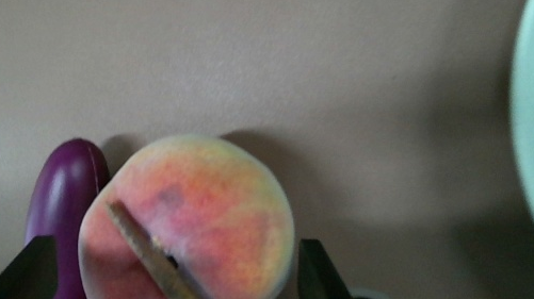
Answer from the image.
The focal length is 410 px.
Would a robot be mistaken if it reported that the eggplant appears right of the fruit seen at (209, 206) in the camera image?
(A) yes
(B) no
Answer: (A)
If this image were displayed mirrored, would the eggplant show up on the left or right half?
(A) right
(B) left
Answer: (A)
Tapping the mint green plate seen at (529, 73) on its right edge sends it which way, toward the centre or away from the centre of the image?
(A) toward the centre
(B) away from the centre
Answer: (A)
